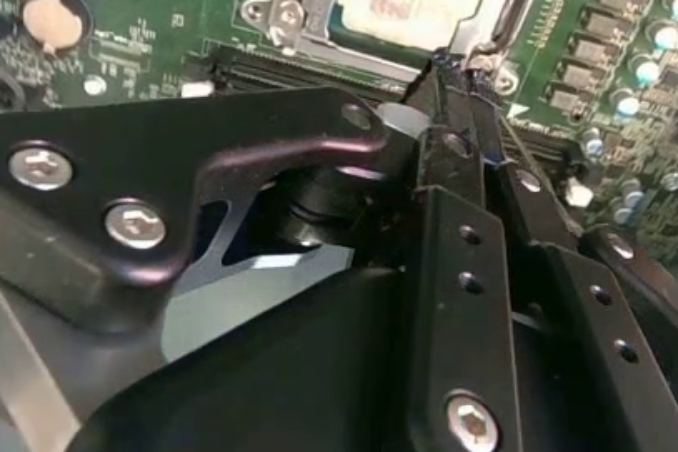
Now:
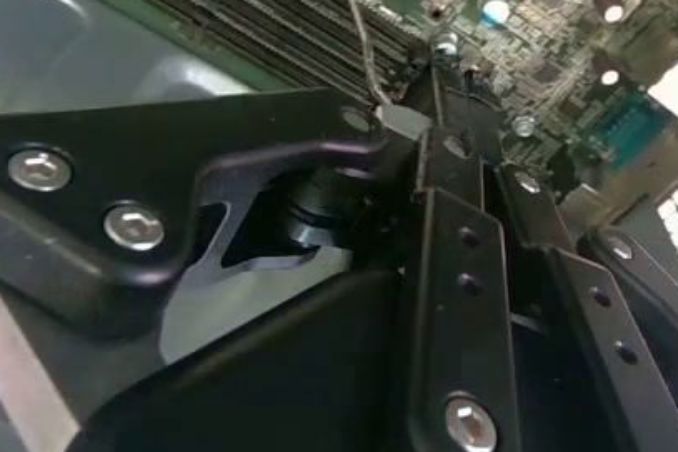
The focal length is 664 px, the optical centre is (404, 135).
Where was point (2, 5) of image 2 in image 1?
hidden
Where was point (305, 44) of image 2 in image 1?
hidden
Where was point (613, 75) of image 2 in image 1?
out of view
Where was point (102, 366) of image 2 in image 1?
on the gripper
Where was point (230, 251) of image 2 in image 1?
on the gripper
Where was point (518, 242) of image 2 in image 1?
on the gripper
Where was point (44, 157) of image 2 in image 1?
on the gripper
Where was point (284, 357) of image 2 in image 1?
on the gripper
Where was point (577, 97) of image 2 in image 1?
out of view
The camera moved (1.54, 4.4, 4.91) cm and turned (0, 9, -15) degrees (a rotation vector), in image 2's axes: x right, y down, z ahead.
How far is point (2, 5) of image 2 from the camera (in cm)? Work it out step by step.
Match in image 1: hidden, so can't triangulate
Depth ≈ 19.7 cm
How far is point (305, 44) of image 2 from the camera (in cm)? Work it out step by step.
Match in image 1: hidden, so can't triangulate
Depth ≈ 21.6 cm
